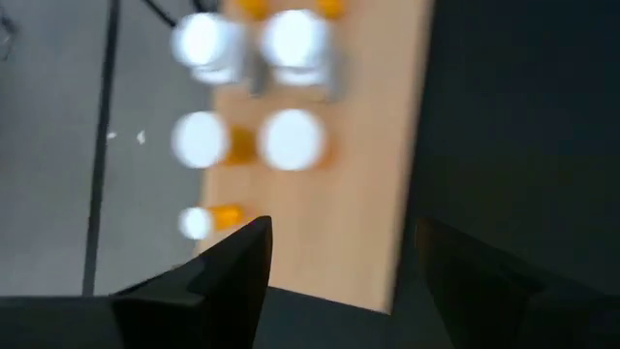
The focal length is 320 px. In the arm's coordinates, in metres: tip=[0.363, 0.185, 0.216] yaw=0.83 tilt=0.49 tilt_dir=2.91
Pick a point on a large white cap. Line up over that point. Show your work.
Large white cap: pixel (295, 33)
Going straight down, the gripper lands at: (374, 212)
Offset right in the image ≈ -0.043 m
Offset up in the image ≈ 0.123 m
Image right, in the arm's axes = (cos(yaw), sin(yaw)) = (cos(0.83), sin(0.83)) = (0.675, 0.738)
Image up, in the arm's axes = (-sin(yaw), cos(yaw)) = (-0.738, 0.675)
Move = offset right × image right + offset up × image up = -0.043 × (0.675, 0.738) + 0.123 × (-0.738, 0.675) = (-0.120, 0.051) m
Target = tip + move = (0.363, 0.185) + (-0.120, 0.051) = (0.243, 0.236) m
Distance to move = √((-0.120)² + 0.051²) = 0.130 m
Lined up before the move (within 0.02 m)? 0.130 ≥ 0.02, so no
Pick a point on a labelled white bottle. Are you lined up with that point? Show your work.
Labelled white bottle: pixel (209, 38)
Going straight down, the gripper lands at: (374, 212)
Offset right in the image ≈ -0.109 m
Offset up in the image ≈ 0.129 m
Image right, in the arm's axes = (cos(yaw), sin(yaw)) = (cos(0.83), sin(0.83)) = (0.675, 0.738)
Image up, in the arm's axes = (-sin(yaw), cos(yaw)) = (-0.738, 0.675)
Move = offset right × image right + offset up × image up = -0.109 × (0.675, 0.738) + 0.129 × (-0.738, 0.675) = (-0.169, 0.007) m
Target = tip + move = (0.363, 0.185) + (-0.169, 0.007) = (0.194, 0.192) m
Distance to move = √((-0.169)² + 0.007²) = 0.169 m
Lined up (within 0.02 m)? 0.169 ≥ 0.02, so no
